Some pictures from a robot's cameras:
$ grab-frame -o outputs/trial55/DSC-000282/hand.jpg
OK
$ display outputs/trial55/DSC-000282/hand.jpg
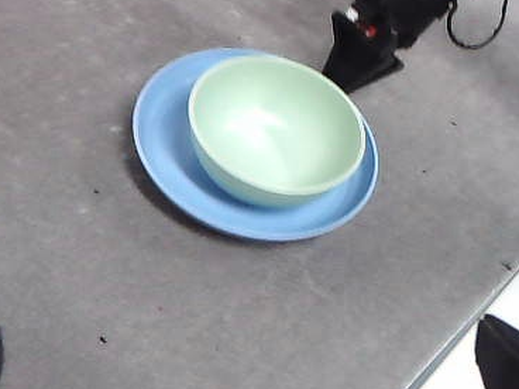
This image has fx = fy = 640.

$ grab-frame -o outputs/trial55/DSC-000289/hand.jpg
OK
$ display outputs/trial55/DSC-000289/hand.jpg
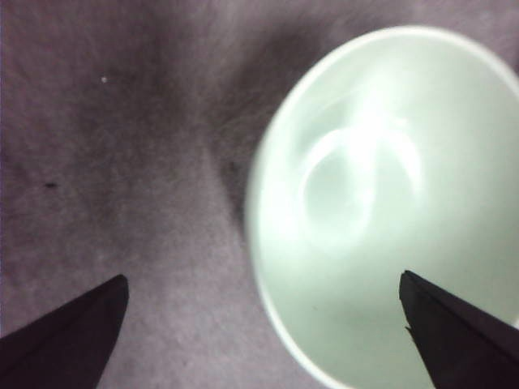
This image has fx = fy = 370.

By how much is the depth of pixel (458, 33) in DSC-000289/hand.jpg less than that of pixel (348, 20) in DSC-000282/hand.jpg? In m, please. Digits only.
0.353

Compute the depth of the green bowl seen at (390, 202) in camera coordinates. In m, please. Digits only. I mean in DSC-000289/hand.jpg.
0.189

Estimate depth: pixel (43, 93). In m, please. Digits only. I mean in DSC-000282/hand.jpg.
0.533

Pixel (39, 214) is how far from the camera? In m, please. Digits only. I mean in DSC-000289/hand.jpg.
0.144

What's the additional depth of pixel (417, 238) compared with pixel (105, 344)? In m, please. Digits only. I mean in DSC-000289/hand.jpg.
0.079

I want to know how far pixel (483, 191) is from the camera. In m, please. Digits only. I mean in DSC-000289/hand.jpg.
0.175

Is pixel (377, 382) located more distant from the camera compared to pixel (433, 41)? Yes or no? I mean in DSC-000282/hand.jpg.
no

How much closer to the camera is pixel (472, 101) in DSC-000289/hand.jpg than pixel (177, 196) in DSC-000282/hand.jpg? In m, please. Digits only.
0.320

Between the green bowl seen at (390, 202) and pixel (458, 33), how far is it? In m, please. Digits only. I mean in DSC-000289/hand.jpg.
0.101

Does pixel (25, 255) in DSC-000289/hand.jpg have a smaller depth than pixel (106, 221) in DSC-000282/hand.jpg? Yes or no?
yes

